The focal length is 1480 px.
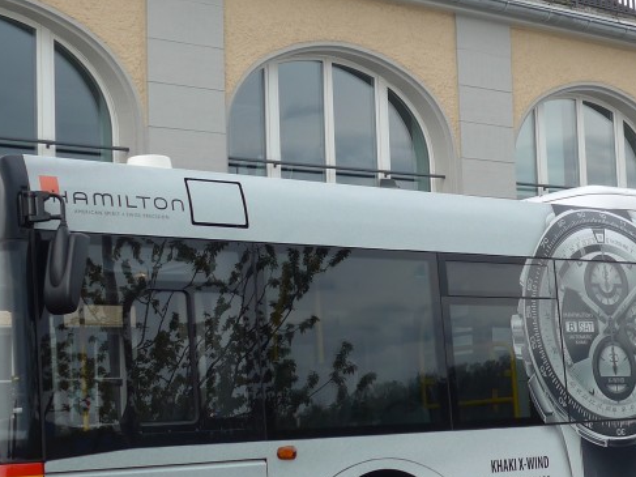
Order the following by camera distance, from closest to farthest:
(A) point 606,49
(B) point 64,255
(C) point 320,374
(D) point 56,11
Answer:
1. (B) point 64,255
2. (C) point 320,374
3. (D) point 56,11
4. (A) point 606,49

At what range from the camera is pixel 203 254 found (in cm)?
818

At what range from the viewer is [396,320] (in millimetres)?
9048

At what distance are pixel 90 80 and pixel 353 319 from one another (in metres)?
6.13

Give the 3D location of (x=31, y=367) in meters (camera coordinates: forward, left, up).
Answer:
(7.34, 1.40, -0.63)

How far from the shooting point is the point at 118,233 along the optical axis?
7825 millimetres

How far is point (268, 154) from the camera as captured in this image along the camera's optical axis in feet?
49.9

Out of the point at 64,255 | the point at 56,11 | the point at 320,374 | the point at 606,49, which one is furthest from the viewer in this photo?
the point at 606,49

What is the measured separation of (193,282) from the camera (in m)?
8.10

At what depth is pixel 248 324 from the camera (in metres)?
8.27

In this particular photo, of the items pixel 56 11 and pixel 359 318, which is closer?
pixel 359 318

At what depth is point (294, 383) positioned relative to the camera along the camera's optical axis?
27.7 ft

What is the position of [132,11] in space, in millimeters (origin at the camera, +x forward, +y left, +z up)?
(14149, 1760, 2163)

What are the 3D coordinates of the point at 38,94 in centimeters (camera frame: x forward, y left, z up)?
(1363, 255, 131)

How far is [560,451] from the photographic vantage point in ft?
32.0

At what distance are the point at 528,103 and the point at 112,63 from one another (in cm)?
572

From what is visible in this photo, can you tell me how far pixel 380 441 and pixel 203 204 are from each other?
70.6 inches

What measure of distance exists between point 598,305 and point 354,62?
254 inches

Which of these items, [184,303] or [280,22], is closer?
[184,303]

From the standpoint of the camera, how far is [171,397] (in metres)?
7.87

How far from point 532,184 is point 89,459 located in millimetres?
11169

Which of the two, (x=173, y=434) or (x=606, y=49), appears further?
(x=606, y=49)

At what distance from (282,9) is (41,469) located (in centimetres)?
880
